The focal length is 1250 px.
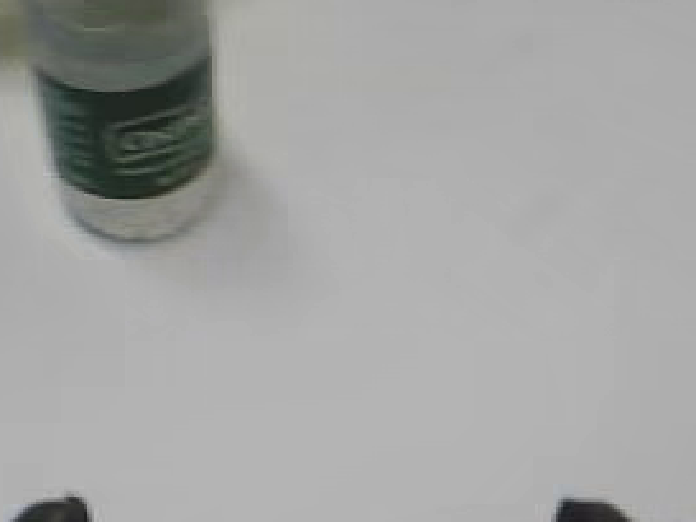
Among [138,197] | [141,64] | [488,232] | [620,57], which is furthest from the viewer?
[620,57]

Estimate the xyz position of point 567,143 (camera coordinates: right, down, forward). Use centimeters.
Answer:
(8.4, -4.5, 48.7)

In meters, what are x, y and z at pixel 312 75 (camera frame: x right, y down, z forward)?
(-0.014, -0.074, 0.500)

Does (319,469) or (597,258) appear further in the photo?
(597,258)

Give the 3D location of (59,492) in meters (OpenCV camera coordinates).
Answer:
(-0.088, 0.071, 0.378)

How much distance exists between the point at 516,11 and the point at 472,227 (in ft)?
0.404

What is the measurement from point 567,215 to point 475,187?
0.035m

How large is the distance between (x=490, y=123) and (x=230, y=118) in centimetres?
10.1

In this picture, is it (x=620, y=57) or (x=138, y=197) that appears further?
(x=620, y=57)

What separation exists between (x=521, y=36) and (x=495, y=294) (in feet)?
0.447

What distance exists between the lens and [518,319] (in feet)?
1.422

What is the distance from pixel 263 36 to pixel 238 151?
0.215 ft

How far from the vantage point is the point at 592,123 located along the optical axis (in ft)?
1.624

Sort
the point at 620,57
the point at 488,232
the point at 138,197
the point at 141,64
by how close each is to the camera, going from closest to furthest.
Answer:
the point at 141,64 → the point at 138,197 → the point at 488,232 → the point at 620,57

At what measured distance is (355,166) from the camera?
472mm

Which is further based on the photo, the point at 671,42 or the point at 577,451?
the point at 671,42

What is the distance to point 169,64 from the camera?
1.249ft

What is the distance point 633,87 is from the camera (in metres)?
0.510

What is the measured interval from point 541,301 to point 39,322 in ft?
0.566

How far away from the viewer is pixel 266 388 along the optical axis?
0.407 meters

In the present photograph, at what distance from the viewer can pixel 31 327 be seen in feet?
1.361

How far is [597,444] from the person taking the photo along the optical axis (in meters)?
0.406

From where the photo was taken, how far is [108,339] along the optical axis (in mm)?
414
